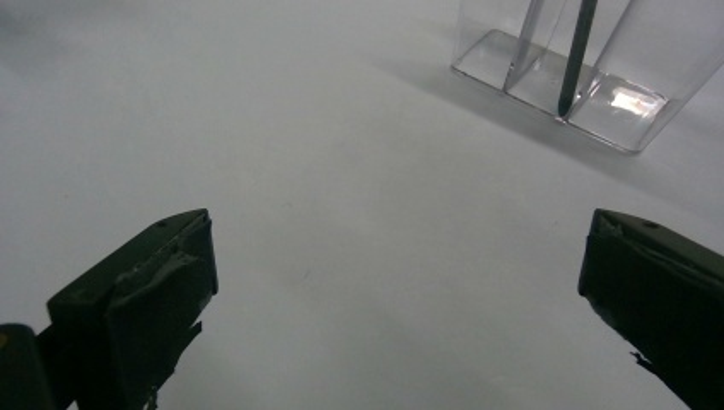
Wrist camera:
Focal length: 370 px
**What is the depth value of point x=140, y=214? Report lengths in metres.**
0.212 metres

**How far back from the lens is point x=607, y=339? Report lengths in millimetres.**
161 millimetres

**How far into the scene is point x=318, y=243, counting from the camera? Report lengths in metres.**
0.195 metres

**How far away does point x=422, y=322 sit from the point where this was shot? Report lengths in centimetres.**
17.1 centimetres

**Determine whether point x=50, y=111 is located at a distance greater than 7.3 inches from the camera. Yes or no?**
Yes

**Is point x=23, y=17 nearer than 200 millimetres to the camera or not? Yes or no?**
No

